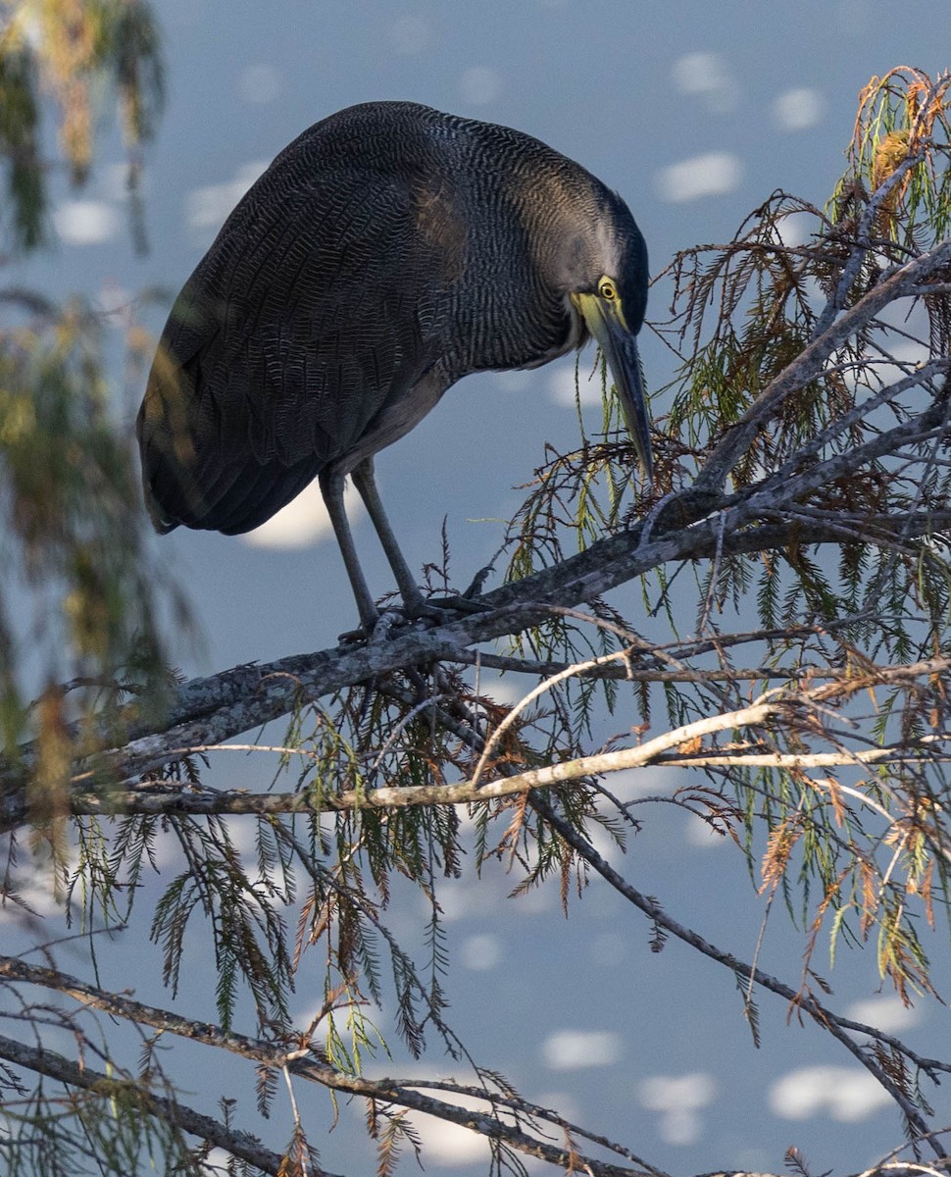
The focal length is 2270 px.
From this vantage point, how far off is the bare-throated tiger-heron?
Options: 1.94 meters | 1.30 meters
1.30 meters
